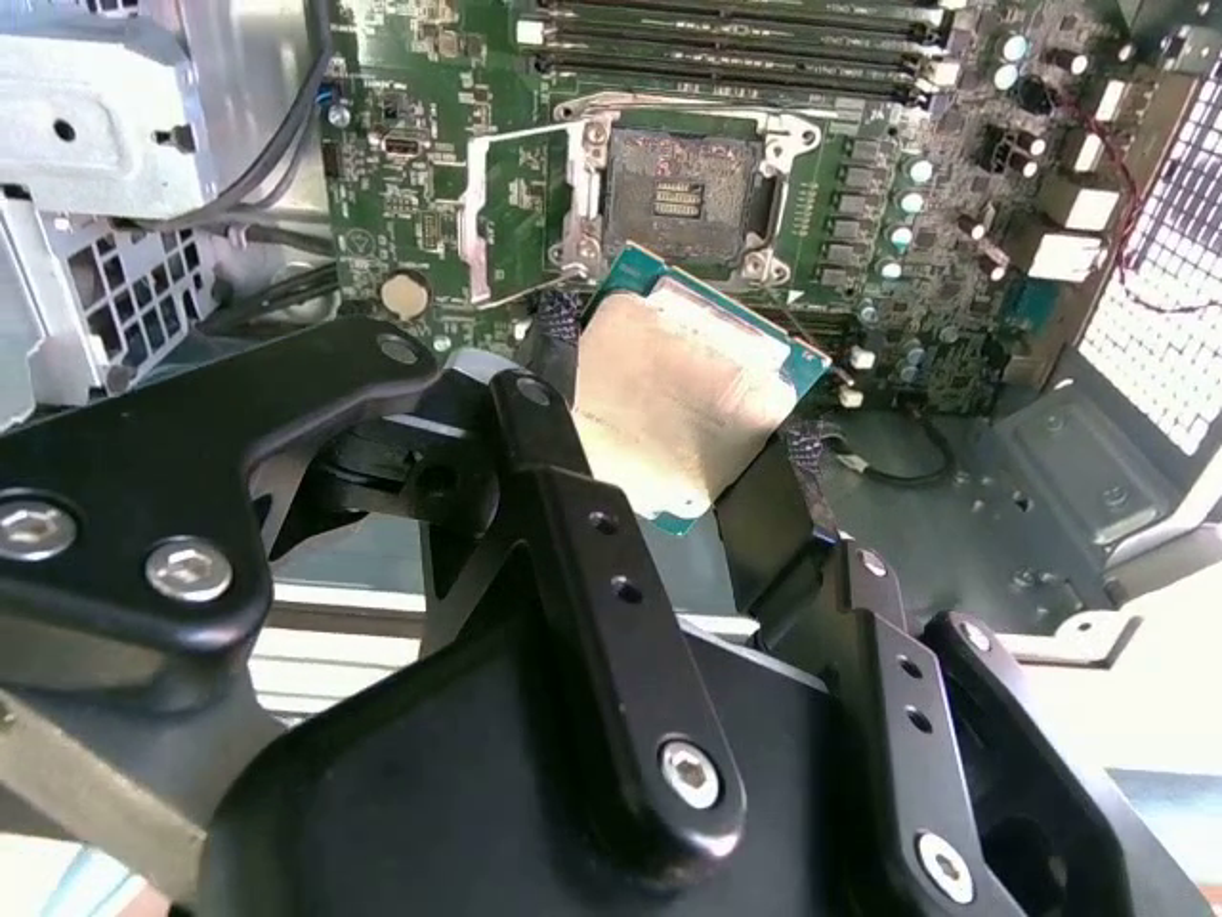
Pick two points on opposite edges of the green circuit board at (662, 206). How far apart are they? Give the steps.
Real size ~ 28.6 cm
Edge pixels: (331, 206), (1033, 206)
Size in pixels = 1033 - 331 = 702 px
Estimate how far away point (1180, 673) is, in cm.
24.4
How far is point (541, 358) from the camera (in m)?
0.129
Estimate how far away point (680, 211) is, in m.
0.307
